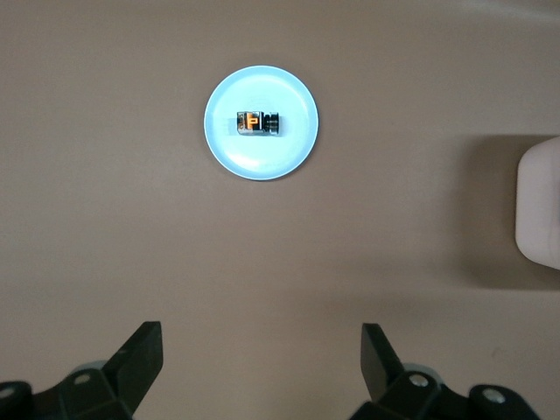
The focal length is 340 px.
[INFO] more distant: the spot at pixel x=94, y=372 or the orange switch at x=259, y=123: orange switch at x=259, y=123
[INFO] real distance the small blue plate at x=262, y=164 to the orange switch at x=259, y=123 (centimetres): 7.0
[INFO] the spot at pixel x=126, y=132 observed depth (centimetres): 57.4
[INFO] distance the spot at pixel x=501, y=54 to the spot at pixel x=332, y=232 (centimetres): 40.8
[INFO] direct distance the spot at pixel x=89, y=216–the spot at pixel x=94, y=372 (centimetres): 54.4
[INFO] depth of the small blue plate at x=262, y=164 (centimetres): 56.6
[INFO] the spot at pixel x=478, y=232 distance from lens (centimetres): 56.5
